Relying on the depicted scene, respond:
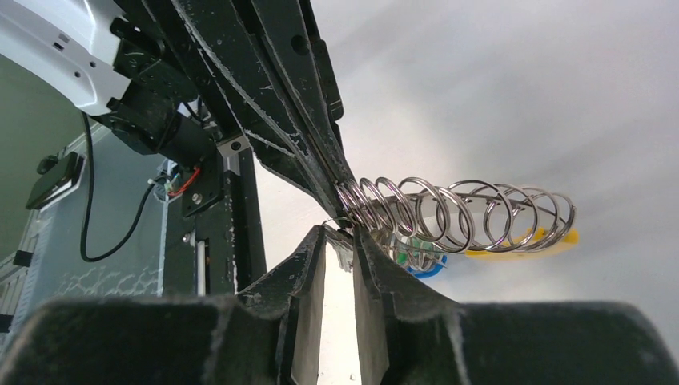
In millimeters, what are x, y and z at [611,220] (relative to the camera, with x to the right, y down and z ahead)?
(183, 19, 232)

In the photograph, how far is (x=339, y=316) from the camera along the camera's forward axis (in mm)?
301

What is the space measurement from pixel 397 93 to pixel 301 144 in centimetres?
25.6

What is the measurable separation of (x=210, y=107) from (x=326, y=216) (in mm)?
188

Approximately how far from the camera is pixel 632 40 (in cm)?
27.5

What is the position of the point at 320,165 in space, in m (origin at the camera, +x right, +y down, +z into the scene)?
(-0.010, -0.012, 0.150)

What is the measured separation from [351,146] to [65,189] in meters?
0.66

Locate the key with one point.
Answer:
[346, 249]

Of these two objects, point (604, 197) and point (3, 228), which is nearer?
point (604, 197)

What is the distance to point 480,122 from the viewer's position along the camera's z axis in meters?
0.31

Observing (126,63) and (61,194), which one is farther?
(61,194)

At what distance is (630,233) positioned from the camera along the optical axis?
0.22 meters

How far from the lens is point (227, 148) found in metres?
0.20

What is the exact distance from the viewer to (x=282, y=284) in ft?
0.28

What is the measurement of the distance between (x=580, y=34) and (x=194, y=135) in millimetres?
445

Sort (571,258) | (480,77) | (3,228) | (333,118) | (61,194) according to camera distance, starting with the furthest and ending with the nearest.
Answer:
(3,228)
(61,194)
(480,77)
(571,258)
(333,118)

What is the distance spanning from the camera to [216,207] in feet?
1.45

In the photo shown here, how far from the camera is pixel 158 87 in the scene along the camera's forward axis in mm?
281
